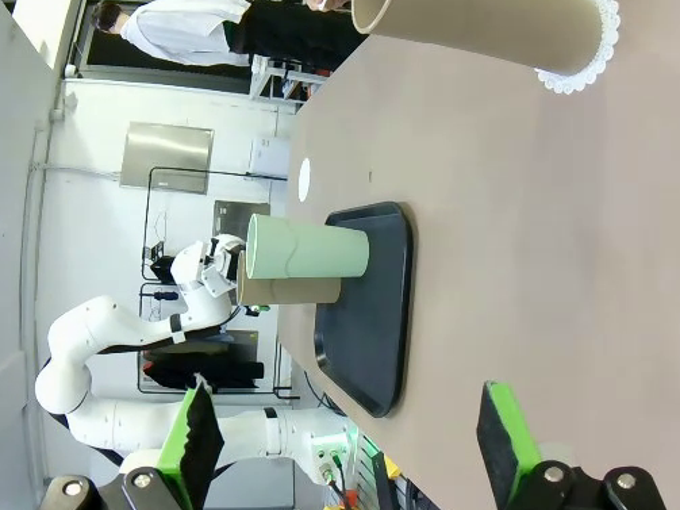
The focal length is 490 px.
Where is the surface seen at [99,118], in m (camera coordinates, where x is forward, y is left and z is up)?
(4.004, 2.196, 1.250)

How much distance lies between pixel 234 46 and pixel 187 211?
2.17m

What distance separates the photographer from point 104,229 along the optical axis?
3992mm

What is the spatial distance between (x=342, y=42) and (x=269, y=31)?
39.3 cm

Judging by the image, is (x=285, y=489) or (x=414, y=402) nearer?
(x=414, y=402)

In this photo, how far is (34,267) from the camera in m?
3.61

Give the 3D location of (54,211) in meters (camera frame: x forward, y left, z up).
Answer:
(3.832, 2.520, 0.388)

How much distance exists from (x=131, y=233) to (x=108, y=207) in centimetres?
31.5

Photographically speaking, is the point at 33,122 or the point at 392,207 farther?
the point at 33,122

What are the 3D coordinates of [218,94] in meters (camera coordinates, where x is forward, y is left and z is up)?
(4.377, 1.148, 1.519)

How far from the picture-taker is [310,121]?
1062 mm

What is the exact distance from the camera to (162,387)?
4171 millimetres

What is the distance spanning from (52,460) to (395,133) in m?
4.58

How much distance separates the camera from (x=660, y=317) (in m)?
0.24

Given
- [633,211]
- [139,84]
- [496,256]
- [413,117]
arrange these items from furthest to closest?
[139,84]
[413,117]
[496,256]
[633,211]

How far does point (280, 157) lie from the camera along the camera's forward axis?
4525mm

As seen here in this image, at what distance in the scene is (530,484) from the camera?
0.289ft

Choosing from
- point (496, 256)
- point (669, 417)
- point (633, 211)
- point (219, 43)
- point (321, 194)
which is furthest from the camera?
point (219, 43)

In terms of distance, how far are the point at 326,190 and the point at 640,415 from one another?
2.323ft

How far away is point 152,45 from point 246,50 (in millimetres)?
511

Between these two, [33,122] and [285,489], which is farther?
[285,489]

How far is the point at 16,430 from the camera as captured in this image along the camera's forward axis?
126.91 inches

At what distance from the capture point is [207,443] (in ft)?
0.40
